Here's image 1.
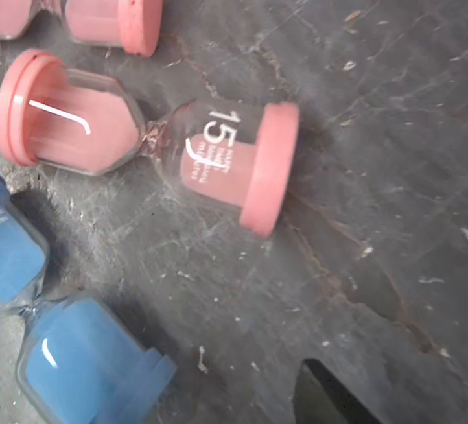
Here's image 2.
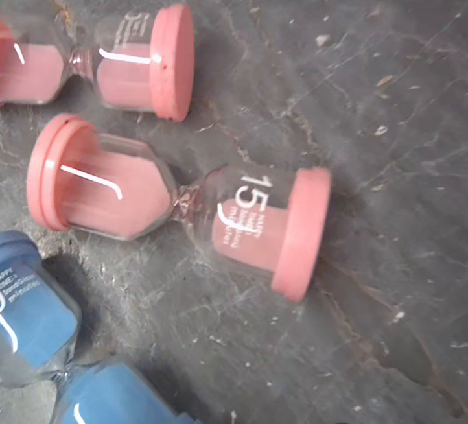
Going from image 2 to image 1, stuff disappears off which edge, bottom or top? Top.
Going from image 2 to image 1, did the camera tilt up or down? Down.
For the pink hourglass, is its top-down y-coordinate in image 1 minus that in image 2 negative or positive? Negative.
